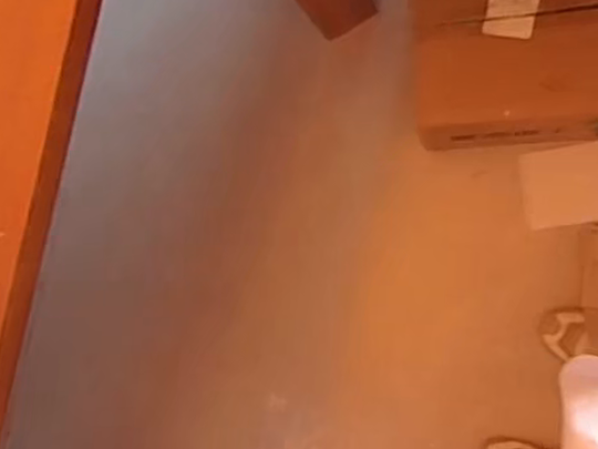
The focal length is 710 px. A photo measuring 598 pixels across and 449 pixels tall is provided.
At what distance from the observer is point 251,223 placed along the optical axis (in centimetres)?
152.6

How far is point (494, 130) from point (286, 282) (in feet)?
1.81

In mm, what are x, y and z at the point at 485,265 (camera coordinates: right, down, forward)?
(377, 87, 1431)

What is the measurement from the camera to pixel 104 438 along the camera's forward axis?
1.47 meters

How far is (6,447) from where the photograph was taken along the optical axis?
1409 millimetres

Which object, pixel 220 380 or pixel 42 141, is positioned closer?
pixel 42 141

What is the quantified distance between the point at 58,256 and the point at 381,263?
0.65 meters

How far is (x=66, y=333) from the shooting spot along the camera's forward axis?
1.43m

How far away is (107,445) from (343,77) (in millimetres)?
910

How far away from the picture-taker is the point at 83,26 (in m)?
0.81

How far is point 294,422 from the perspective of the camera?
1.48 m

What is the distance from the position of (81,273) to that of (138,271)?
0.379ft

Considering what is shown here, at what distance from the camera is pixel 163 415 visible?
1.49m

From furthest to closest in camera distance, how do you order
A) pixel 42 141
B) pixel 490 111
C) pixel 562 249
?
1. pixel 562 249
2. pixel 490 111
3. pixel 42 141

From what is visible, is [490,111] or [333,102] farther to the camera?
[333,102]

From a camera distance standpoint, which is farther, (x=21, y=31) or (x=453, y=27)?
(x=453, y=27)

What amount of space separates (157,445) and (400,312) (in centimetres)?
59.5

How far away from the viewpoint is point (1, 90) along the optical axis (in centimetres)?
82.2

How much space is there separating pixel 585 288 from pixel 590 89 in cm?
35.9

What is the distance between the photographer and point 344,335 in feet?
4.93

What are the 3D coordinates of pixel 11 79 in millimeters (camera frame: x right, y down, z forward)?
(-318, -156, 821)

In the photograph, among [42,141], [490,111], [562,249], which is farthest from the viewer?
[562,249]

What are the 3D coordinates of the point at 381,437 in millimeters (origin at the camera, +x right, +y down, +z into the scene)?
(177, 458, 1474)
